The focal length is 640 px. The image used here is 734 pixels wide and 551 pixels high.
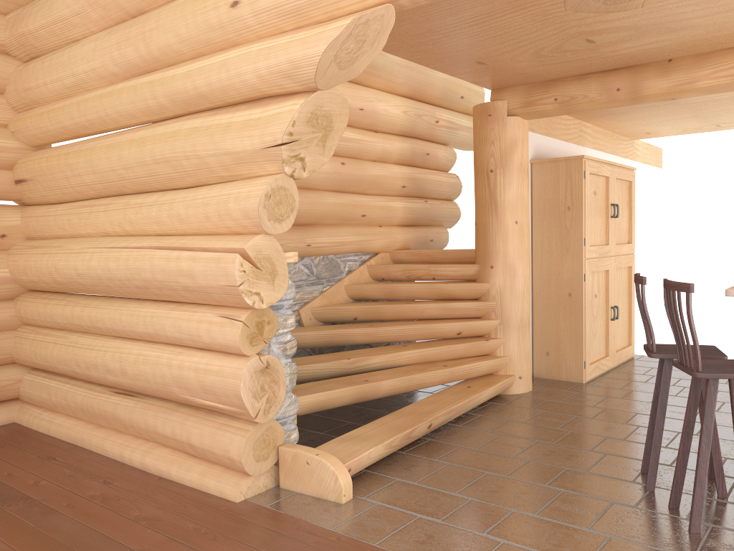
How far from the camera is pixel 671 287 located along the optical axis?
3.41 metres

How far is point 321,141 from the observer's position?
151 inches

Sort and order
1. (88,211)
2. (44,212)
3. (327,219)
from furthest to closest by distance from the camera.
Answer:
(327,219), (44,212), (88,211)

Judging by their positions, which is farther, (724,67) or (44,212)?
(44,212)

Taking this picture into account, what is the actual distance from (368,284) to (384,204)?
37.3 inches

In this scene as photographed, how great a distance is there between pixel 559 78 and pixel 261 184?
11.5ft

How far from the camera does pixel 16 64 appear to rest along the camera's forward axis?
5.60 metres

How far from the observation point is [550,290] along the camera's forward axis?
6.93 meters

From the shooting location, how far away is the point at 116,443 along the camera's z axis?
4720 millimetres

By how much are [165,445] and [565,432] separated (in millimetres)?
3065

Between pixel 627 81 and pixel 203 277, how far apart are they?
4.01 m

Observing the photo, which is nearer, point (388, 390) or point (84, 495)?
point (84, 495)

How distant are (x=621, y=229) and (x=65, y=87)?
6.21 meters

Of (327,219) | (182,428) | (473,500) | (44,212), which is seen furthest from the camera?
(327,219)

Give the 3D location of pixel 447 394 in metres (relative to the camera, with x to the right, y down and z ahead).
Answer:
(0.71, 1.05, 5.62)

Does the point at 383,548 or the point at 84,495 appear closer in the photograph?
the point at 383,548

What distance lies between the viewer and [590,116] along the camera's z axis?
7.89m

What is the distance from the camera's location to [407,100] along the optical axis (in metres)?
7.18

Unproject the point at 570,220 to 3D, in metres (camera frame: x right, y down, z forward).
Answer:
(2.16, -0.58, 6.75)

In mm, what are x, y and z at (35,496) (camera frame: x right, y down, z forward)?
(-2097, 1399, 4021)

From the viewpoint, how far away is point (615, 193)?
24.3ft

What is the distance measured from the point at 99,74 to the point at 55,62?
64cm

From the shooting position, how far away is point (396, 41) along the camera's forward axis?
472 cm
